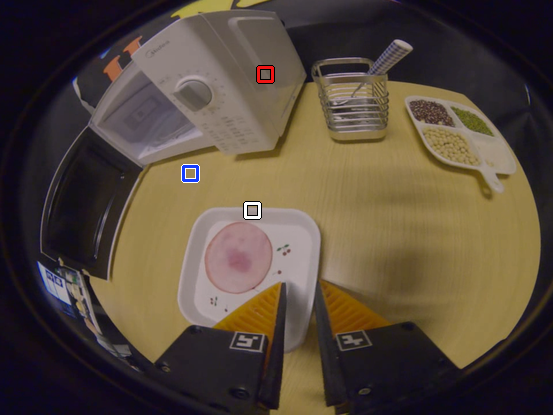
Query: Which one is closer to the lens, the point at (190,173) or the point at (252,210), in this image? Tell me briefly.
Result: I'd say the point at (252,210).
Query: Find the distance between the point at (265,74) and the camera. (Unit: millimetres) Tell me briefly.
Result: Close to 164 mm.
